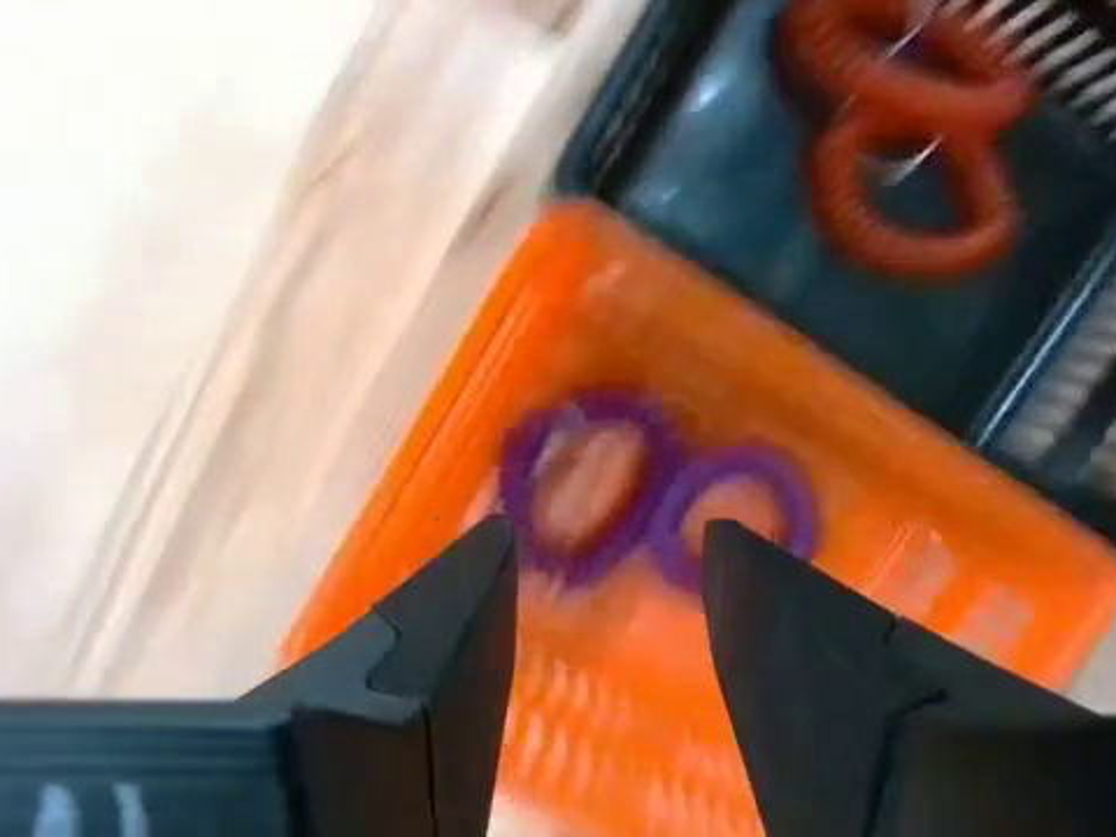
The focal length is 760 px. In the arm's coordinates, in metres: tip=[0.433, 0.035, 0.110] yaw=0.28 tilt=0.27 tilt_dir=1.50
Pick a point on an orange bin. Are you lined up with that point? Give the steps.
Orange bin: pixel (605, 317)
Spot straight below the gripper: (562, 462)
Gap right in the picture ≈ 0.010 m
Gap up in the picture ≈ 0.039 m
Picture right, in the arm's axes = (cos(yaw), sin(yaw)) = (cos(0.28), sin(0.28)) = (0.961, 0.276)
Picture up, in the arm's axes = (-sin(yaw), cos(yaw)) = (-0.276, 0.961)
Move = gap right × picture right + gap up × picture up = 0.010 × (0.961, 0.276) + 0.039 × (-0.276, 0.961) = (-0.001, 0.040) m
Goal = tip + move = (0.433, 0.035) + (-0.001, 0.040) = (0.432, 0.075) m
Length of the move = √((-0.001)² + 0.040²) = 0.040 m
Lined up (within 0.02 m)? 0.040 ≥ 0.02, so no
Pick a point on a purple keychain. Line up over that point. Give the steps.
Purple keychain: pixel (677, 477)
Spot straight below the gripper: (562, 462)
Gap right in the picture ≈ 0.032 m
Gap up in the picture ≈ -0.005 m
Picture right, in the arm's axes = (cos(yaw), sin(yaw)) = (cos(0.28), sin(0.28)) = (0.961, 0.276)
Picture up, in the arm's axes = (-sin(yaw), cos(yaw)) = (-0.276, 0.961)
Move = gap right × picture right + gap up × picture up = 0.032 × (0.961, 0.276) + (-0.005) × (-0.276, 0.961) = (0.032, 0.004) m
Goal = tip + move = (0.433, 0.035) + (0.032, 0.004) = (0.465, 0.039) m
Length of the move = √(0.032² + 0.004²) = 0.032 m
Lined up before the move (within 0.02 m)? 0.032 ≥ 0.02, so no
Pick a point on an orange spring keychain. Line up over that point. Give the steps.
Orange spring keychain: pixel (905, 103)
Spot straight below the gripper: (562, 462)
Gap right in the picture ≈ 0.091 m
Gap up in the picture ≈ 0.096 m
Picture right, in the arm's axes = (cos(yaw), sin(yaw)) = (cos(0.28), sin(0.28)) = (0.961, 0.276)
Picture up, in the arm's axes = (-sin(yaw), cos(yaw)) = (-0.276, 0.961)
Move = gap right × picture right + gap up × picture up = 0.091 × (0.961, 0.276) + 0.096 × (-0.276, 0.961) = (0.061, 0.117) m
Goal = tip + move = (0.433, 0.035) + (0.061, 0.117) = (0.494, 0.152) m
Length of the move = √(0.061² + 0.117²) = 0.132 m
Lined up before the move (within 0.02 m)? 0.132 ≥ 0.02, so no
